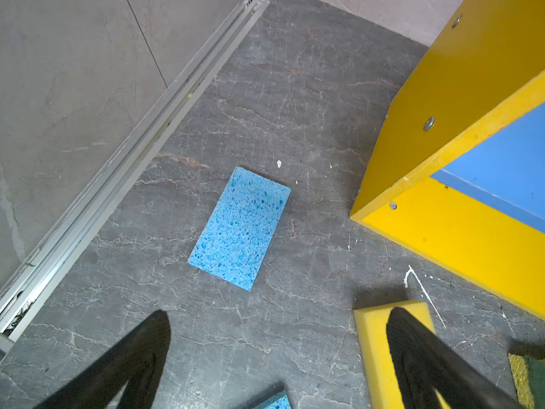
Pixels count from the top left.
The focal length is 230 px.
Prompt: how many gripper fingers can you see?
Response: Two gripper fingers are visible.

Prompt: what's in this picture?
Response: A flat blue speckled rectangle lies on a dark grey veined surface, with a yellow box-like structure and some sponge-like pieces to the right and below.

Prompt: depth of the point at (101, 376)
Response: 2.6 inches

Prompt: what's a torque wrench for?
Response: It tightens a bolt or nut to a set torque.

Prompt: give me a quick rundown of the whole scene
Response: The camera looks down at a grey marble-look surface with a pale metal-like track running along the left. A yellow box-like structure with a blue panel inside stands at the upper right. Blue speckled pieces, a yellow block and a green and yellow piece are spread around, with dark gripper fingers at the bottom.

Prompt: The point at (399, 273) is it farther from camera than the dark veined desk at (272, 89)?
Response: no

